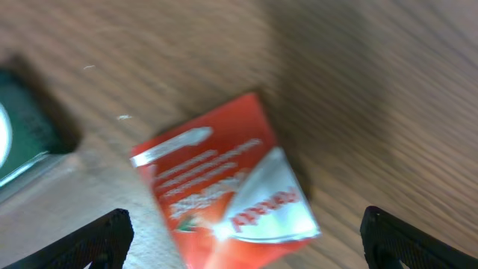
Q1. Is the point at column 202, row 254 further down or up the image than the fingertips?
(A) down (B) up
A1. A

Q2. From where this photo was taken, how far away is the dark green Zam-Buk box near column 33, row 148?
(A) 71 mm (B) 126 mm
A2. B

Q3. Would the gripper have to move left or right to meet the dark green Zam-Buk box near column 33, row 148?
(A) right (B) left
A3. B

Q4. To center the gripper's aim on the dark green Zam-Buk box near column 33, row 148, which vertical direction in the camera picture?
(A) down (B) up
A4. B

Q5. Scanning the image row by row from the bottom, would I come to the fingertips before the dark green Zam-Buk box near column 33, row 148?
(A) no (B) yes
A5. B

